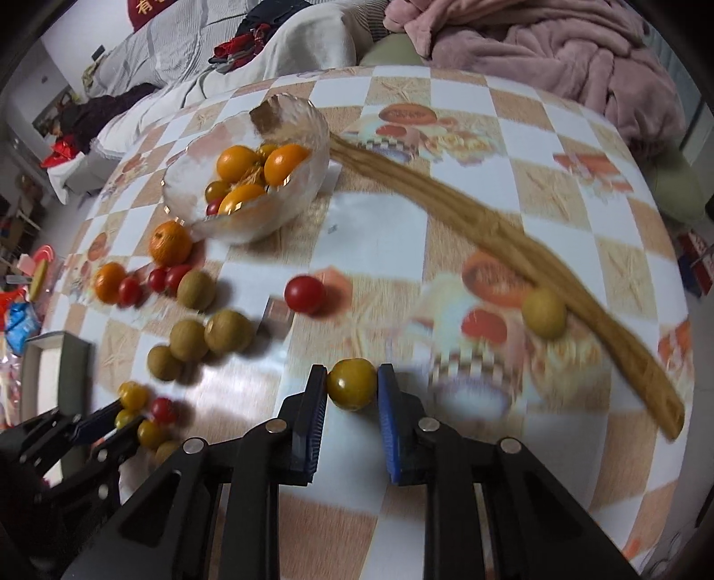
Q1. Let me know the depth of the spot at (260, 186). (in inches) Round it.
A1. About 6 inches from the camera.

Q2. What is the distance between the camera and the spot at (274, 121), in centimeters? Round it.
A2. 19 centimeters from the camera.

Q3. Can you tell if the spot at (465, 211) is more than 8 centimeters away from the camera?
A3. Yes

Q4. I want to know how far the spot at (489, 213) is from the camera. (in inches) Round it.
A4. 6 inches from the camera.

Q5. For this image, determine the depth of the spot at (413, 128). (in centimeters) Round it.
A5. The camera is 20 centimeters from the spot at (413, 128).

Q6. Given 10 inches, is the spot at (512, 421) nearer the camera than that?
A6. Yes

